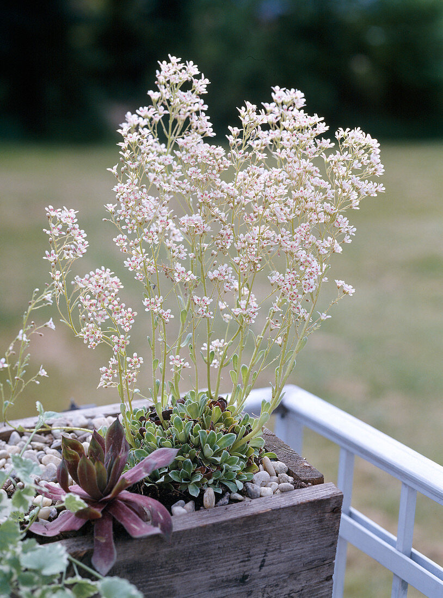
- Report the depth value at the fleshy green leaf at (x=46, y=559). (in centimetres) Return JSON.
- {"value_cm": 58.4}
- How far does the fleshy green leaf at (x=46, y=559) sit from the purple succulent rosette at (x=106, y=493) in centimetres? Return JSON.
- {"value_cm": 11.4}
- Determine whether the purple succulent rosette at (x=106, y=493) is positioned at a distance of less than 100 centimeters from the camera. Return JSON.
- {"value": true}
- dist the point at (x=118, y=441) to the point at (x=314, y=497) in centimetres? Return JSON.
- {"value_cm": 17.4}
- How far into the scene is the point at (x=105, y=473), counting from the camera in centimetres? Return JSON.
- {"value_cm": 68.6}
